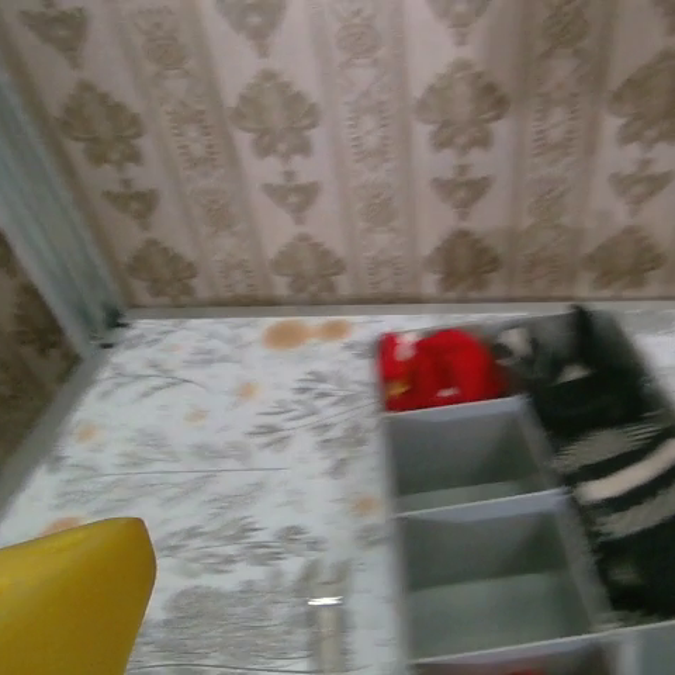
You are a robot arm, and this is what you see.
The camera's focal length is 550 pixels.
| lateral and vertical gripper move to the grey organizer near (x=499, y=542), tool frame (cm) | right 4, down 13 |
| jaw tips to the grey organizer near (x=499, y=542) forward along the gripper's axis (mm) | 128 |
